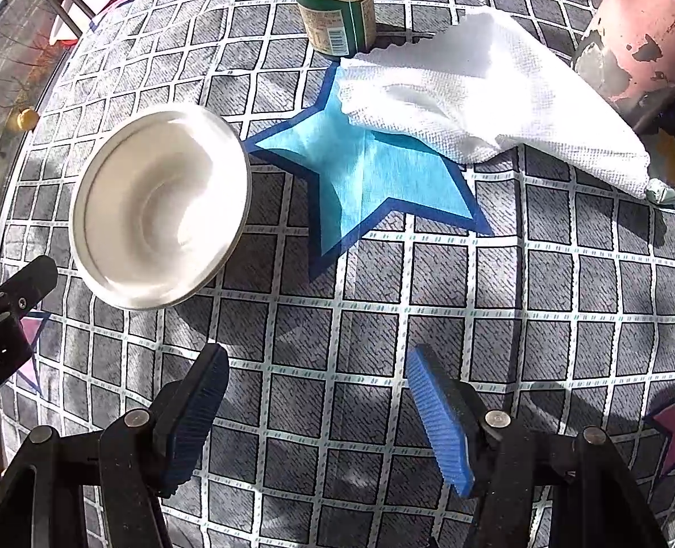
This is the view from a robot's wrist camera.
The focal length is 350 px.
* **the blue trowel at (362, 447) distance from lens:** Not in frame.
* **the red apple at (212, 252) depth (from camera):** Not in view.
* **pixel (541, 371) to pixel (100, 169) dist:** 0.316m.
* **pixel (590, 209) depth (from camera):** 0.192m.
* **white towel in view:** Yes.
